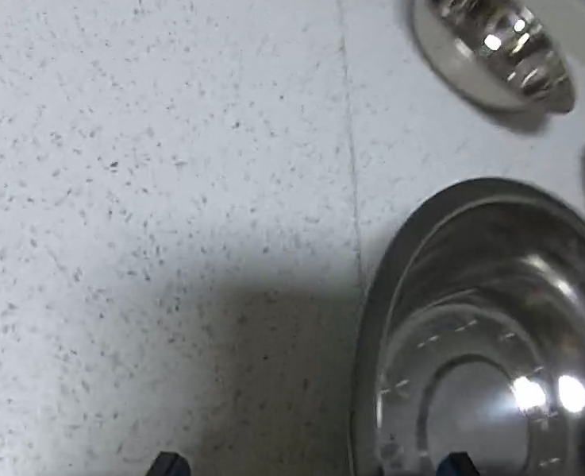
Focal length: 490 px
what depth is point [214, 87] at ~19.1 cm.
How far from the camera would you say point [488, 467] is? ~16.8 cm.
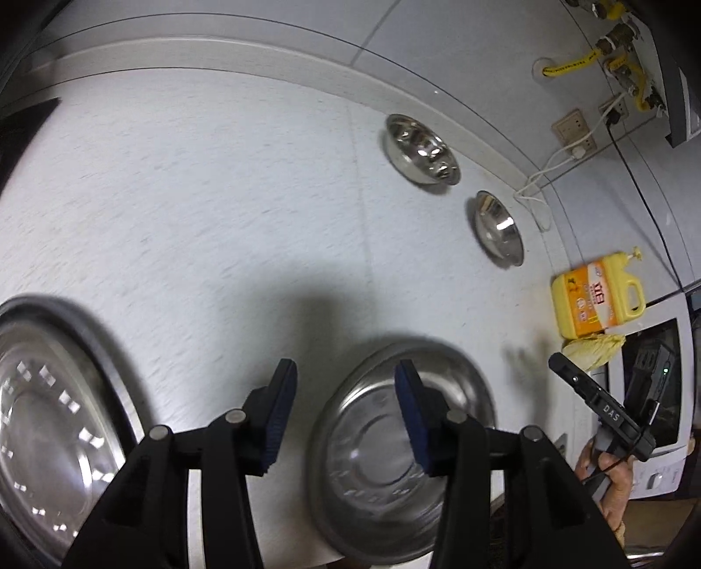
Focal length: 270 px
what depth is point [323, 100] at ~29.3 cm.
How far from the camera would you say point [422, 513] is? ~17.5 cm.
